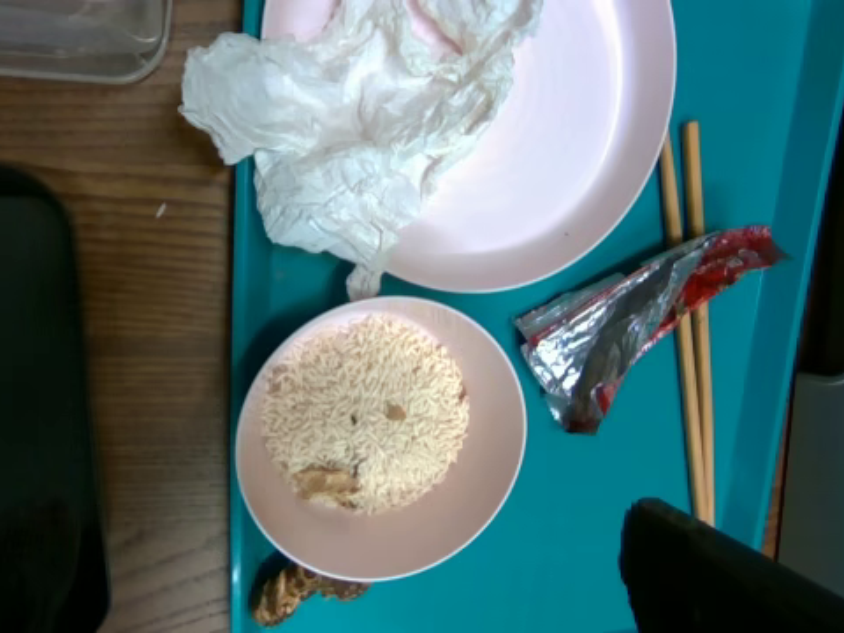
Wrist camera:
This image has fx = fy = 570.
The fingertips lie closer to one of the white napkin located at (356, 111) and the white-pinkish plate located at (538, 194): the white napkin.
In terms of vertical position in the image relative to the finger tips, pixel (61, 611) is further down.
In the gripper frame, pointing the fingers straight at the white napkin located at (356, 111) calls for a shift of 0.1 inches right and 1.8 inches up.
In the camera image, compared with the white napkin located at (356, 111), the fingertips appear lower.
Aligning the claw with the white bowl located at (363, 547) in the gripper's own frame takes 0.2 inches right and 5.0 inches down.
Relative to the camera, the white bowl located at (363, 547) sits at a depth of 9.8 inches.
